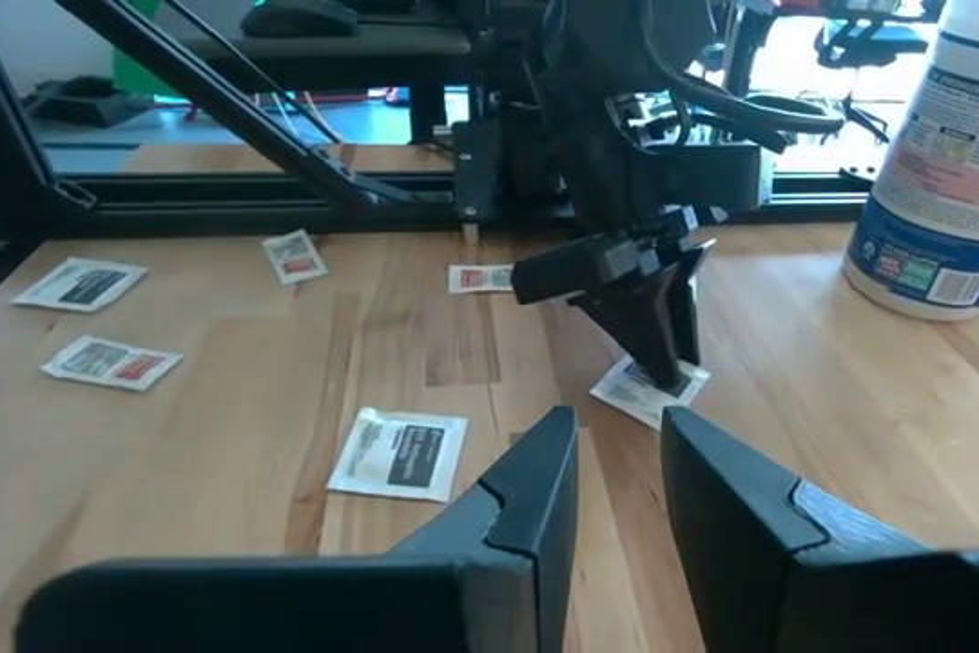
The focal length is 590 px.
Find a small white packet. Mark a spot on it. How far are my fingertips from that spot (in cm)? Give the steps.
Where the fingertips would meet: pixel (630, 426), depth: about 10.9 cm
Small white packet: pixel (401, 450), depth: about 29.9 cm
Ahead = object depth - fingertip depth = 29.9 - 10.9 = 19.0 cm
Right of the fingertips: about -9.8 cm
Down from the fingertips: about 4.5 cm
Total distance = sqrt(ahead^2 + right^2 + down^2) = sqrt(19.0^2 + (-9.8)^2 + 4.5^2) = 21.8 cm
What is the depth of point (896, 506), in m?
0.30
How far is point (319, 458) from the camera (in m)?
0.29
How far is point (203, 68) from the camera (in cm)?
38.7
